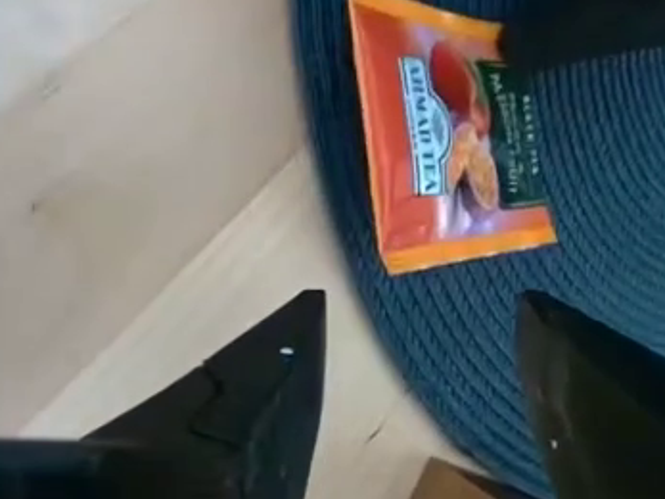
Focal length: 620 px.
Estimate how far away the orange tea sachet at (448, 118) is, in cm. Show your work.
Physical size ≈ 7.2 cm
Edge pixels: (433, 8), (469, 258)
Size in pixels = √((469 − 433)² + (258 − 8)²) = 253 px
Depth = focal length × physical size / size in pixels = 620 × 7.2 / 253 = 17.6 cm
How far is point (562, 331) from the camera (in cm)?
8.6
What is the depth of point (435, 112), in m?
0.172
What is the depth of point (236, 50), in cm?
14.6
